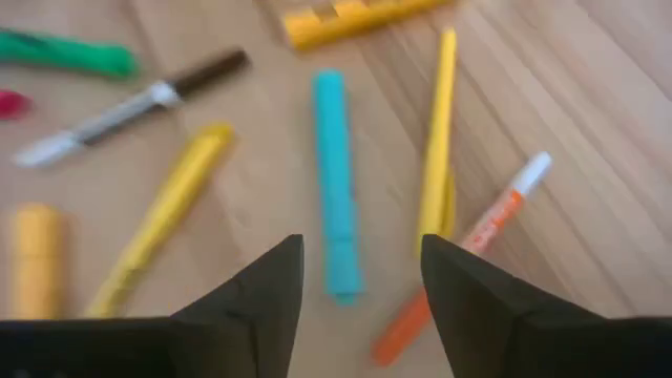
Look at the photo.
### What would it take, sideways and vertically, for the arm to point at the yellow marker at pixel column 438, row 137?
Right: 0.046 m, up: 0.018 m.

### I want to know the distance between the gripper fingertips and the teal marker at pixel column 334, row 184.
About 0.065 m.

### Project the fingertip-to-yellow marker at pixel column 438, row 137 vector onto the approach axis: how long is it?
About 0.085 m.

